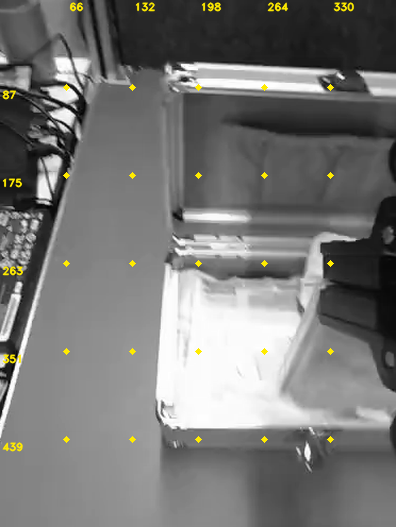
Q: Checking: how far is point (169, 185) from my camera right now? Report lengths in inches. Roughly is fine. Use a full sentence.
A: The image puts point (169, 185) at a depth of 14 in.
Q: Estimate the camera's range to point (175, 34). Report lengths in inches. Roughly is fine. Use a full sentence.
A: Point (175, 34) lies at roughly 30 in from the camera.
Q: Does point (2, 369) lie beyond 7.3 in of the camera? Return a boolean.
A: true
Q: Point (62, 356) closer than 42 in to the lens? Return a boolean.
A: true
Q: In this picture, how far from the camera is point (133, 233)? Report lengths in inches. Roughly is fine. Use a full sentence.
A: The depth at point (133, 233) is 22 in.
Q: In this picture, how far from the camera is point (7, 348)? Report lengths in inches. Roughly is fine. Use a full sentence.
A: Measured from the camera, point (7, 348) is 18 in away.
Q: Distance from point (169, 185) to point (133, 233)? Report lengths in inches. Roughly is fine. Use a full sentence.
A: The direct distance between point (133, 233) and point (169, 185) works out to 9 in.
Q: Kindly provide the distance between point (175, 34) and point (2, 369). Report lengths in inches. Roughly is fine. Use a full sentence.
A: The estimated distance from point (2, 369) to point (175, 34) is 25 in.
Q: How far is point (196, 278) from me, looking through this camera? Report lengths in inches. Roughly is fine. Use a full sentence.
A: Along the camera's viewing axis, point (196, 278) is 16 in out.
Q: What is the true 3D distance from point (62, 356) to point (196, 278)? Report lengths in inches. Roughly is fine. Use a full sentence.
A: Measured in 3D, the distance from point (62, 356) to point (196, 278) is 7 in.
